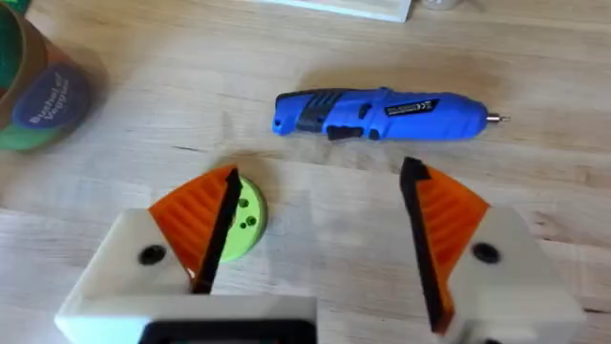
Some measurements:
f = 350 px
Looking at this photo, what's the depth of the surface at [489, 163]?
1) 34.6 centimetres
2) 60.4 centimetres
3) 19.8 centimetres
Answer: 1) 34.6 centimetres
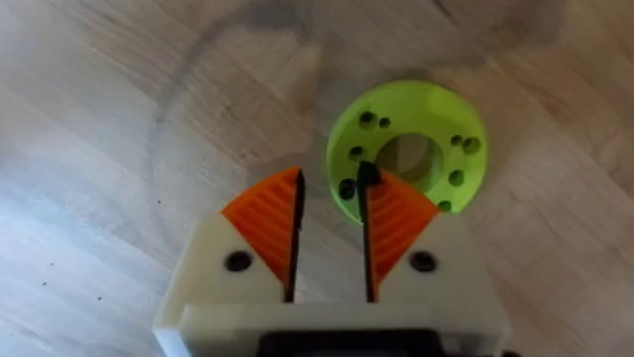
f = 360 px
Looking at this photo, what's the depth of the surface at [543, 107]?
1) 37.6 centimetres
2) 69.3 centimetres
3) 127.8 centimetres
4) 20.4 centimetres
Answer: 4) 20.4 centimetres
